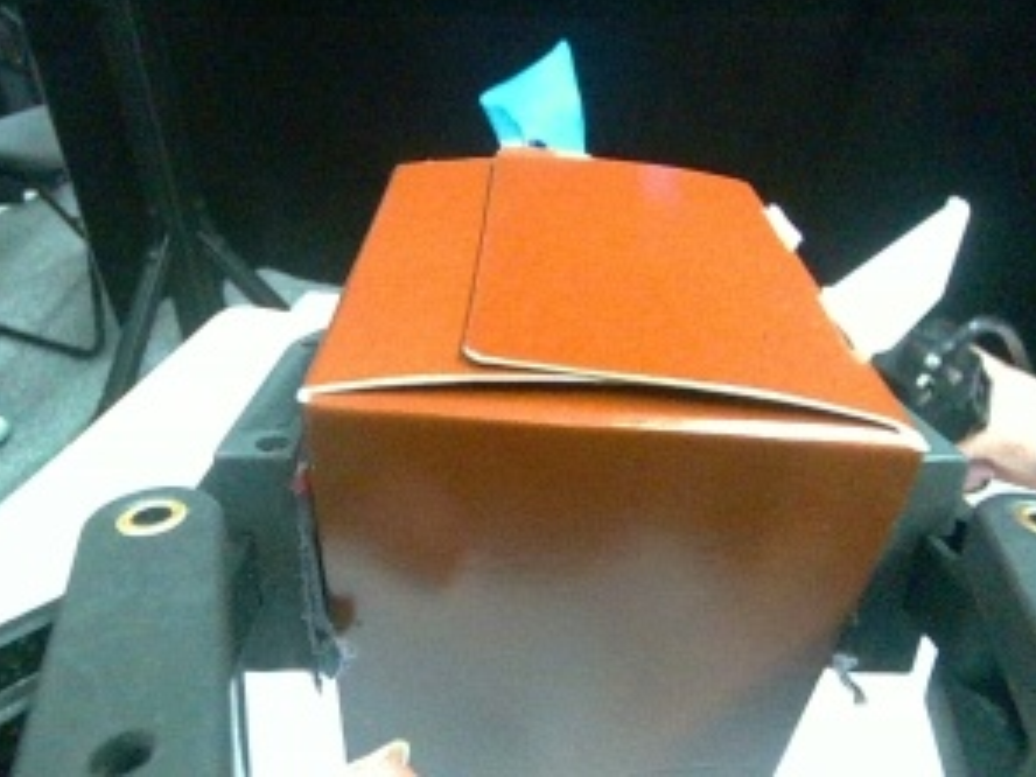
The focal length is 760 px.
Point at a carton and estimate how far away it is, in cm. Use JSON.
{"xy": [614, 449], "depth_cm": 6.7}
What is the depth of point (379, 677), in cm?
8.2
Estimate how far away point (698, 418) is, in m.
0.066
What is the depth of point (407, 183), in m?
0.118
